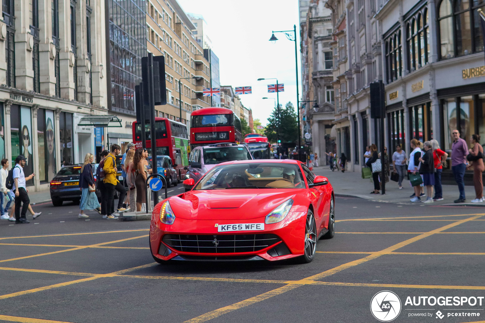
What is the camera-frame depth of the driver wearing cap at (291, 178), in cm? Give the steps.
Edge pixels: (283, 170), (302, 185)
Actual size across the view ≈ 33.0 cm
Size in the image = √((302 - 283)² + (185 - 170)²) = 24 px
Focal length ≈ 550 px
Distance from the camera = focal length × actual size / size in the image = 550 × 33.0 / 24 = 756.2 cm
